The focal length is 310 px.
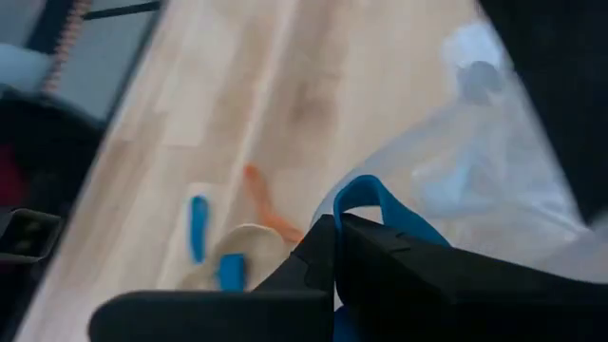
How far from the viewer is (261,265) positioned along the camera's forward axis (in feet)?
0.76

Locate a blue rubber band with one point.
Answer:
(380,205)

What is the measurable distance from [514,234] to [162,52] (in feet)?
1.32

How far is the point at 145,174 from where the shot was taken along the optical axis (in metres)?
0.31

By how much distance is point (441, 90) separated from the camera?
236mm

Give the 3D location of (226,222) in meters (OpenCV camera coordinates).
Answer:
(-0.067, 0.042, 0.257)

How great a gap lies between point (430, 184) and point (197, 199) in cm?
19.4

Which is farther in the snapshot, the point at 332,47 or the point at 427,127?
the point at 332,47

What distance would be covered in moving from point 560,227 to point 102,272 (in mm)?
358

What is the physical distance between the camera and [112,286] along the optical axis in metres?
0.27

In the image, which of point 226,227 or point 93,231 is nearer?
point 226,227

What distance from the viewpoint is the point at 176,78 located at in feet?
1.14

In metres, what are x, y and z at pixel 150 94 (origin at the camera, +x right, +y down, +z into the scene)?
(-0.180, -0.090, 0.353)

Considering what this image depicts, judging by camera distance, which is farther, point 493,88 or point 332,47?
point 332,47

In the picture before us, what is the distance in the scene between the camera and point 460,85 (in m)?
0.23

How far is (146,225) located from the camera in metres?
0.28

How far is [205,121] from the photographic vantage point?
1.012 ft
